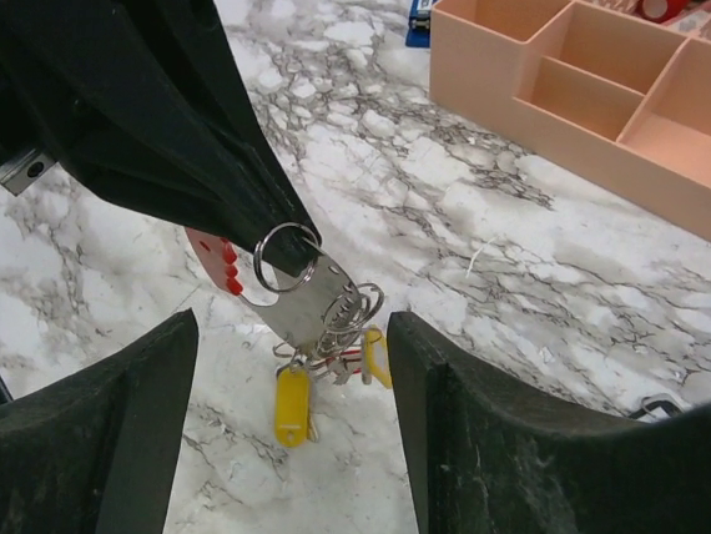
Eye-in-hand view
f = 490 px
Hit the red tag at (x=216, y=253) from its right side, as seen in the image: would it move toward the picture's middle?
no

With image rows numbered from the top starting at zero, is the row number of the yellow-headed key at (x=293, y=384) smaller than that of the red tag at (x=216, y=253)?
no

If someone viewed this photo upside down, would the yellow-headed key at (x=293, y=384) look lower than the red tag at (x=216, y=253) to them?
no

